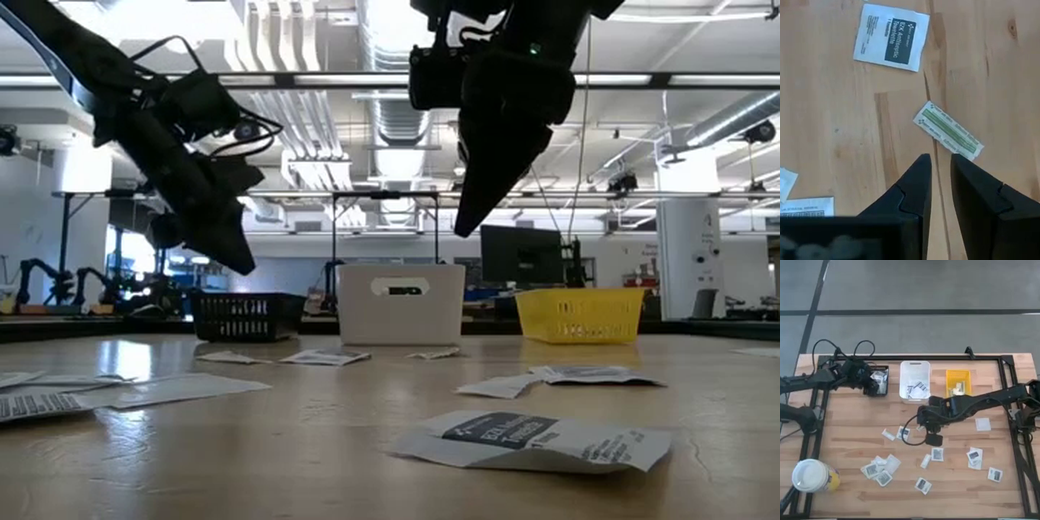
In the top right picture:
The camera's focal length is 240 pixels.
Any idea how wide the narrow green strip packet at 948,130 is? It's about 2.2 centimeters across.
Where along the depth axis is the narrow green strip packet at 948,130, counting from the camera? It's about 20.2 centimeters away.
